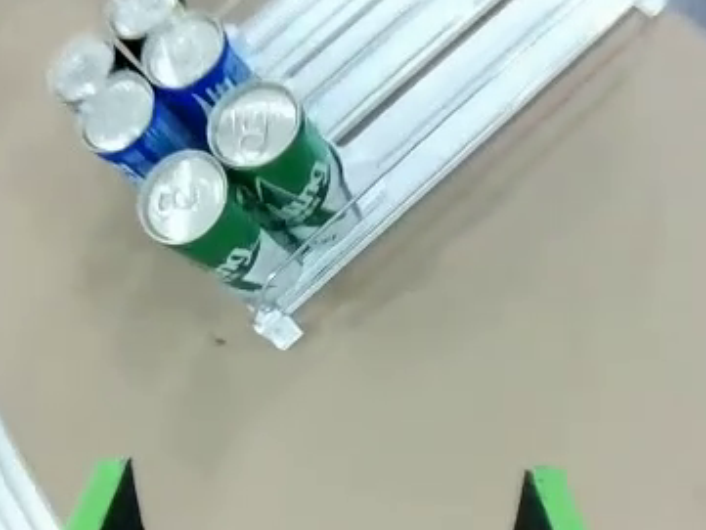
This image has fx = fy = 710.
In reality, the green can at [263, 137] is 4.7 centimeters wide.
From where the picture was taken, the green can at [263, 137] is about 35.6 centimeters away.
